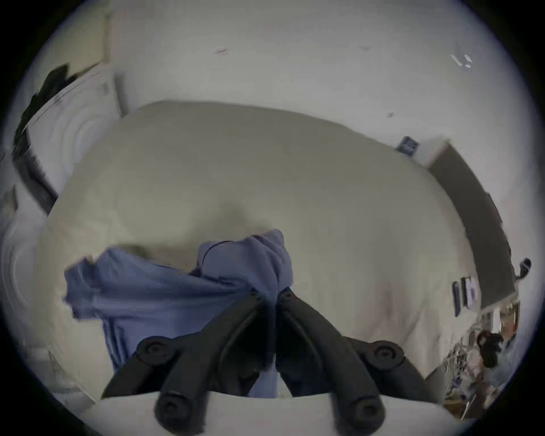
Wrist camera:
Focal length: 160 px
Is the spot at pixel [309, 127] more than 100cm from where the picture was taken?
No
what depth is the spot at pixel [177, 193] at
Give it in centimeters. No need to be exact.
Approx. 31cm
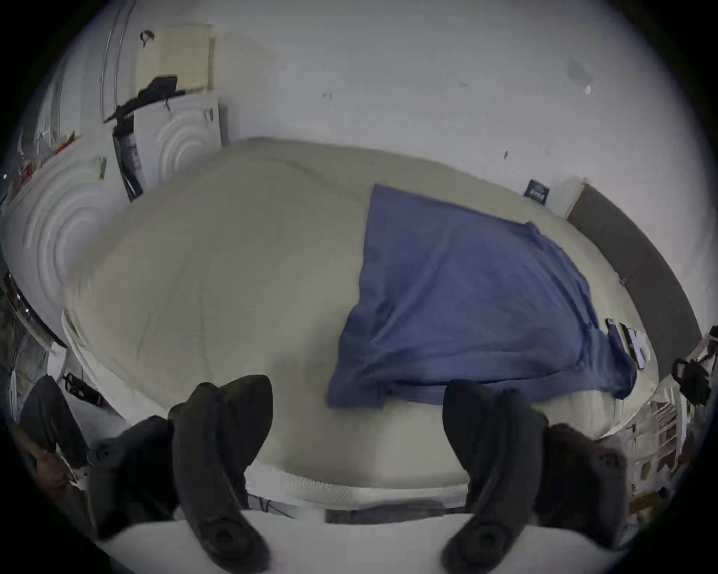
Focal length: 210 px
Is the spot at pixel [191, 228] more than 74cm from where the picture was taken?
No
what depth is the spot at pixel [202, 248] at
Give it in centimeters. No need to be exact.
Approx. 28cm
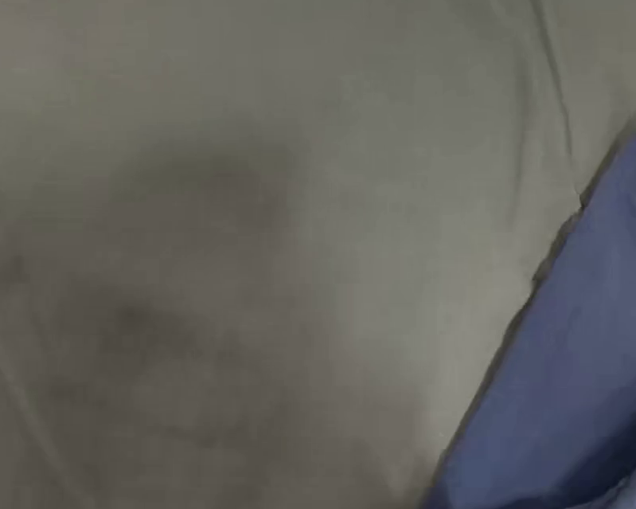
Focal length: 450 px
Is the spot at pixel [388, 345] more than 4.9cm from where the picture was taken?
Yes
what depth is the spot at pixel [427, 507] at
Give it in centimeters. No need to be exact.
Approx. 10cm
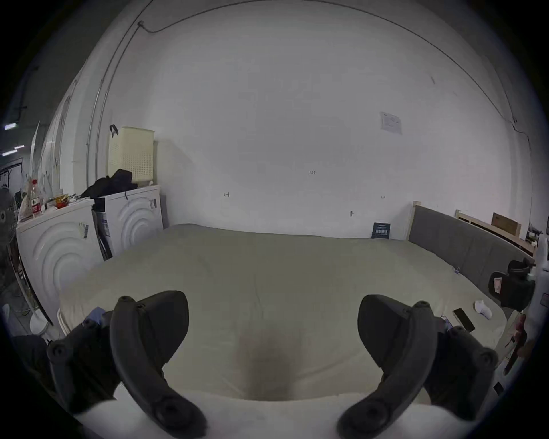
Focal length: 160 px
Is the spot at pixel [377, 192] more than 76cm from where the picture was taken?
Yes
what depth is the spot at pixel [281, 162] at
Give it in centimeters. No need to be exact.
Approx. 112cm
